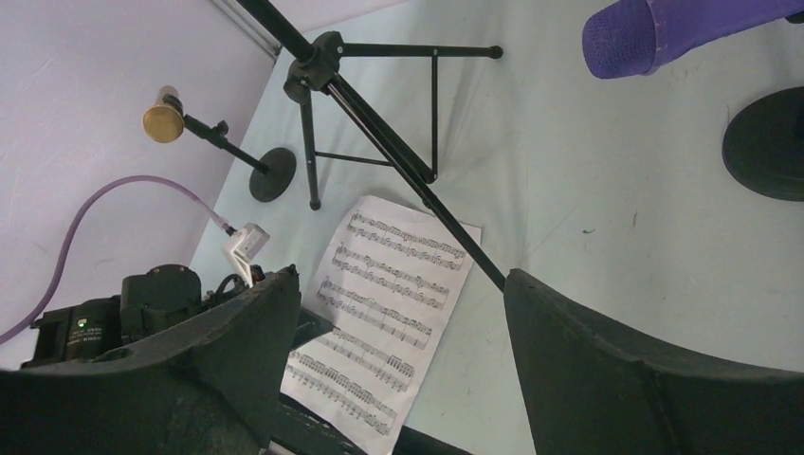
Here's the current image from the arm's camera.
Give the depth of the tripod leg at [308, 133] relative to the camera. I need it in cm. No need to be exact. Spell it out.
forty-seven centimetres

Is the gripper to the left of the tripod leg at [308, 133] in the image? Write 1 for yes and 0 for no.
0

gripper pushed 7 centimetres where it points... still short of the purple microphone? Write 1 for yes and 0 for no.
1

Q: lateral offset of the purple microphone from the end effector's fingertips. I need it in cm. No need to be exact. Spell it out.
right by fourteen centimetres

